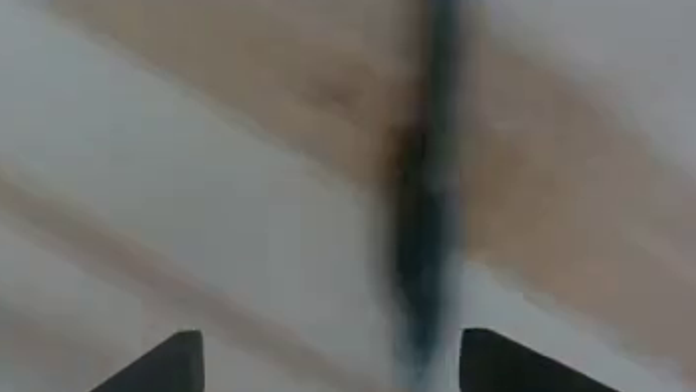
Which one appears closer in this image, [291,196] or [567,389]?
[567,389]

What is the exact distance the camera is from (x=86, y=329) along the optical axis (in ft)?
0.466

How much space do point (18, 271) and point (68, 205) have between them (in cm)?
2.1

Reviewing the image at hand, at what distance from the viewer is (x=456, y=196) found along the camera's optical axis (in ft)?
0.452

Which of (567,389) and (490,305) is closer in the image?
(567,389)

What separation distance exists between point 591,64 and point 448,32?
28 millimetres

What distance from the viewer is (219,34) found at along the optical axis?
0.126 meters

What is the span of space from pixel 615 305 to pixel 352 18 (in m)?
0.083

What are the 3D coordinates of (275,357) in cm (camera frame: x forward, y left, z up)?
(14.6, 1.7, -3.7)

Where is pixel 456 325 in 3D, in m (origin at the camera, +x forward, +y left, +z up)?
(0.146, -0.024, -0.029)

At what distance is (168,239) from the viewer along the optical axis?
137 millimetres

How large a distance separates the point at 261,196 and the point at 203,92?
0.080ft

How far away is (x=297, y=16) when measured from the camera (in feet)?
0.414

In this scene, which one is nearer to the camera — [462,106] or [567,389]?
[567,389]

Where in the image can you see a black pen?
(428, 160)

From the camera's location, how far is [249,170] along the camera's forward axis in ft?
0.440

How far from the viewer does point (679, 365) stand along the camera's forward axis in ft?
0.497

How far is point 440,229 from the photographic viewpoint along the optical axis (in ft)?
0.458
